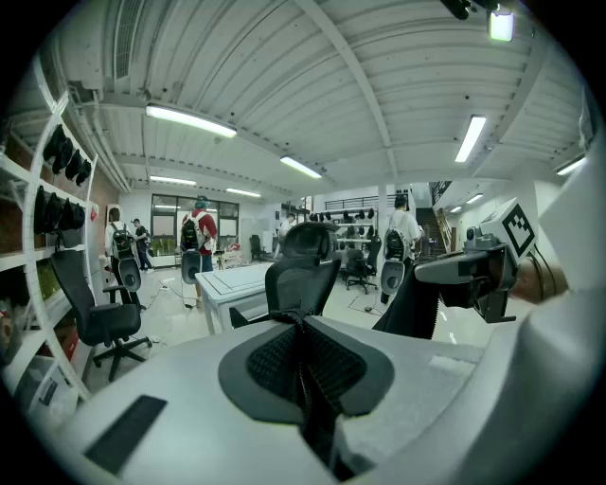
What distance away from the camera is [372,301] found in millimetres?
2355

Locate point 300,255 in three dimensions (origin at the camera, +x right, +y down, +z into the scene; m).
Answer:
(-0.007, 0.047, 0.599)

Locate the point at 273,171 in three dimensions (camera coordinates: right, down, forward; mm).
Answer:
(-834, -2075, 3827)

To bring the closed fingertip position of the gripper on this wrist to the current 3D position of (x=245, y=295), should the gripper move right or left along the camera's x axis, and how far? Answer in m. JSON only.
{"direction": "left", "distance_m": 0.313}

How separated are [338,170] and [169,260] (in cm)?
626.5

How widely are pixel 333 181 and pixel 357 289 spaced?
3.423 meters

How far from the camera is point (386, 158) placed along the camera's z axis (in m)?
2.751

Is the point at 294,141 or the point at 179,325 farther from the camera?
the point at 294,141

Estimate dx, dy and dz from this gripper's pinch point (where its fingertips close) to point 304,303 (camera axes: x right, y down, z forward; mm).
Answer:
(4, 264, 620)

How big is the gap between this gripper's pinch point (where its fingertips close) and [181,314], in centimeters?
258.0

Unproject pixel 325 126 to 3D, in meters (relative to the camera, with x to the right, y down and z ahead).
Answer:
(0.383, -1.963, 1.985)

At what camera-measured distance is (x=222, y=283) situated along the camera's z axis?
0.833 meters

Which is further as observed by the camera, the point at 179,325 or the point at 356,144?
the point at 356,144

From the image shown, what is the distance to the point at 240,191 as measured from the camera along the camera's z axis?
451.4cm

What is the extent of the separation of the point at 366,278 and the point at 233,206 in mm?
5349

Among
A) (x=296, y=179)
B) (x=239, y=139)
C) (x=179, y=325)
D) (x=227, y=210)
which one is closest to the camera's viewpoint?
(x=179, y=325)

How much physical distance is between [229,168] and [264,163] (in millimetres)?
1039

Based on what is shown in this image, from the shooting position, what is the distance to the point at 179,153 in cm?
233.2

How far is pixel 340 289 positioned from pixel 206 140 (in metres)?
4.123

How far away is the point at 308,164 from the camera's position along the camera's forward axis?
11.136 feet

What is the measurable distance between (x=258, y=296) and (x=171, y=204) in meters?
5.796

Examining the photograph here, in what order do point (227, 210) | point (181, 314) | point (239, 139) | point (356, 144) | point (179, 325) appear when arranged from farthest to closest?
point (227, 210)
point (356, 144)
point (239, 139)
point (181, 314)
point (179, 325)

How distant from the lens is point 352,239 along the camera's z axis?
3.876 m

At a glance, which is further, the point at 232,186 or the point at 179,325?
the point at 232,186

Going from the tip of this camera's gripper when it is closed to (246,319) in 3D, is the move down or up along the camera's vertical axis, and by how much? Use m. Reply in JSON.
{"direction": "down", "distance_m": 0.388}

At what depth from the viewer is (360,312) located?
2.038m

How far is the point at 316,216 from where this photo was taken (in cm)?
449.3
